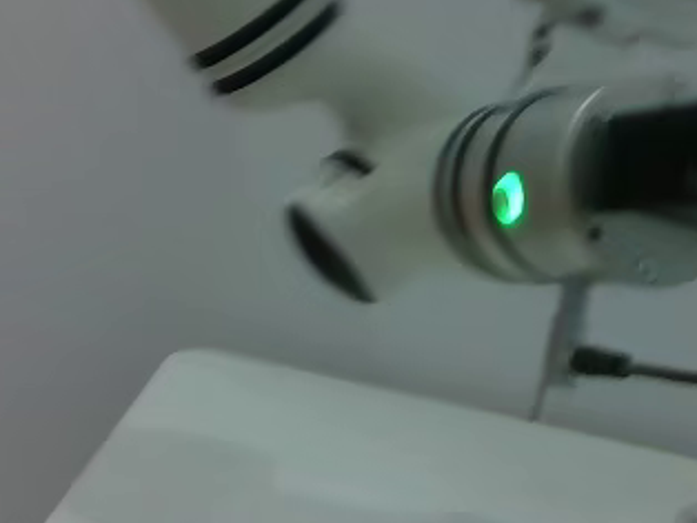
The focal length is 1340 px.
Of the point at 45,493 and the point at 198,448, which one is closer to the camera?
the point at 198,448

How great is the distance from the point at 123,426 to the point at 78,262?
0.177m

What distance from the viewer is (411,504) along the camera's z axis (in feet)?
2.073

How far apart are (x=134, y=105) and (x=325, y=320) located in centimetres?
16.3

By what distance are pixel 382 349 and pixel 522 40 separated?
19.7 cm

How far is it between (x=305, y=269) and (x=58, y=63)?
17.6 centimetres

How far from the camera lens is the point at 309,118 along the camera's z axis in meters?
0.761

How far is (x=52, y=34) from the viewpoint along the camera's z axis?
76.0 cm

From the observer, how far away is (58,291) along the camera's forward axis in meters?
0.805

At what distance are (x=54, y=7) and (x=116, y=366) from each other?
0.210 m

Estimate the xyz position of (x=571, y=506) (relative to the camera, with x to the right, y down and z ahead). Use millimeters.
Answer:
(113, 125, 673)

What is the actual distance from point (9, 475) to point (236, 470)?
0.896 feet

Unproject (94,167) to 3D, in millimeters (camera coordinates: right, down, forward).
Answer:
(-143, -53, 781)

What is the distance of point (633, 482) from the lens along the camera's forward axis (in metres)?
0.730

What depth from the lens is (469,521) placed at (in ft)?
2.059

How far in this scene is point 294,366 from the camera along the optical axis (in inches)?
31.59

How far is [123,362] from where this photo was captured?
32.07 inches

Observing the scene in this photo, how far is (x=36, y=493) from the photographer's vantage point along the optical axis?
0.846 metres

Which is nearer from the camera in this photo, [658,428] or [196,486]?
[196,486]

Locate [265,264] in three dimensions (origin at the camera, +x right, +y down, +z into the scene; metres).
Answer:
(-0.048, 0.002, 0.789)
